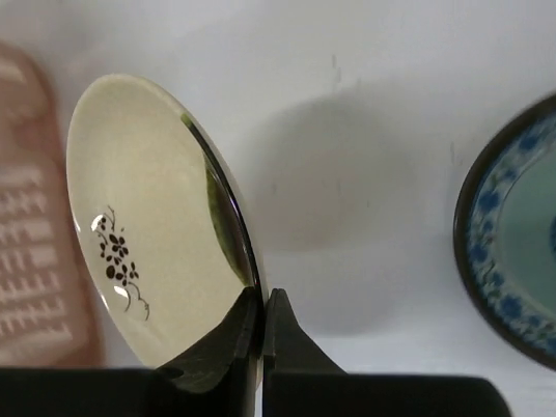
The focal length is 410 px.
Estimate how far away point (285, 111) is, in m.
0.274
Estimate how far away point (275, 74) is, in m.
0.274
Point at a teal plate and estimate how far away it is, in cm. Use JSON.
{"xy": [528, 222], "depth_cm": 21.6}
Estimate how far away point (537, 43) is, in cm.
20.8
